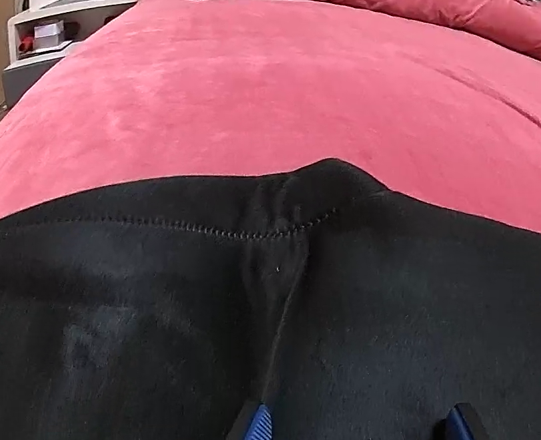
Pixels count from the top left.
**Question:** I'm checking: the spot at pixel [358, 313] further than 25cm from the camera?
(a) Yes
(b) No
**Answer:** b

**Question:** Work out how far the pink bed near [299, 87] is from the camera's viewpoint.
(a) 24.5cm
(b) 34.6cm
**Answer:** b

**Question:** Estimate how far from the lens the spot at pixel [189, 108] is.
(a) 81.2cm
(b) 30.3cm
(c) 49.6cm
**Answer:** b

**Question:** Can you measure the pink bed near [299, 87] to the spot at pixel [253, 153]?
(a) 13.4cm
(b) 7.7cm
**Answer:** a

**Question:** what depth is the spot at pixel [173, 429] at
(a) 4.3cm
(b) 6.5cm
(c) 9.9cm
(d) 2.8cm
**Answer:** c

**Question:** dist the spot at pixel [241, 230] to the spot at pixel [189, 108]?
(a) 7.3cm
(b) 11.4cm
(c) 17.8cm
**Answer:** c

